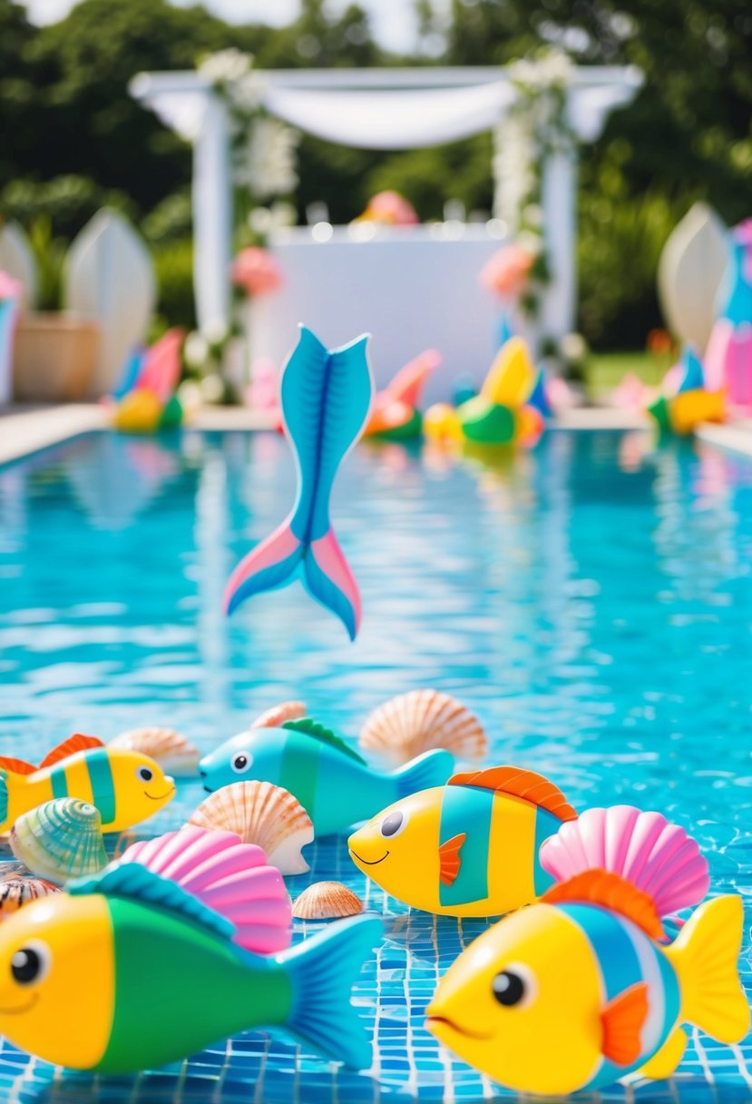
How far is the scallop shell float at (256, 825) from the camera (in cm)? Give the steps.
Opposite edges: (196, 809), (308, 869)
Actual span ≈ 26.3 cm
Span in pixels = sqrt((308 - 196)^2 + (869 - 809)^2) = 127 px
Focal length ≈ 1520 px
Depth = focal length * actual span / span in pixels = 1520 * 26.3 / 127 = 314.8 cm
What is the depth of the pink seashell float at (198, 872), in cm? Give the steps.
Opposite edges: (138, 842), (287, 948)
Actual span ≈ 29.2 cm
Span in pixels = sqrt((287 - 138)^2 + (948 - 842)^2) = 183 px
Depth = focal length * actual span / span in pixels = 1520 * 29.2 / 183 = 242.5 cm
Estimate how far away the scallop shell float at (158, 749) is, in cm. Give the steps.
Opposite edges: (116, 737), (196, 775)
Actual span ≈ 23.5 cm
Span in pixels = sqrt((196 - 116)^2 + (775 - 737)^2) = 89 px
Depth = focal length * actual span / span in pixels = 1520 * 23.5 / 89 = 401.3 cm
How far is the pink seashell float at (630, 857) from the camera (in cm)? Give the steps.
Opposite edges: (546, 839), (705, 895)
Actual span ≈ 28.0 cm
Span in pixels = sqrt((705 - 546)^2 + (895 - 839)^2) = 169 px
Depth = focal length * actual span / span in pixels = 1520 * 28.0 / 169 = 251.8 cm
